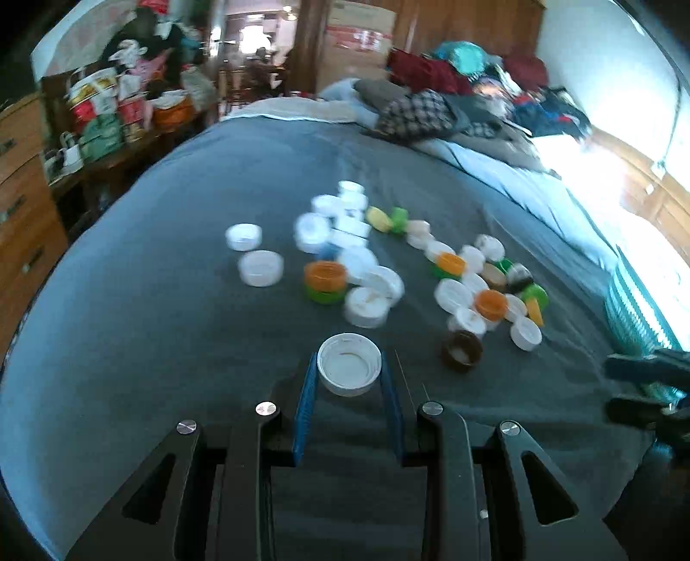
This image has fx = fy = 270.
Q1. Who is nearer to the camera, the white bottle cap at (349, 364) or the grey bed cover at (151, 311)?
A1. The white bottle cap.

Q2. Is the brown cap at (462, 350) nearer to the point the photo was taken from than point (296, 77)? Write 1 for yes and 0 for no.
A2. 1

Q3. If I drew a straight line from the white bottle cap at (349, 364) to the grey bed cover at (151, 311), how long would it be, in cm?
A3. 14.9 cm.

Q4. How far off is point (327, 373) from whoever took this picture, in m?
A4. 0.109 m.

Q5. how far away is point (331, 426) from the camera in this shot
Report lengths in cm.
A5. 12.6 cm.

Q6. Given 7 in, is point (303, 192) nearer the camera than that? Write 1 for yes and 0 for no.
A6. 0

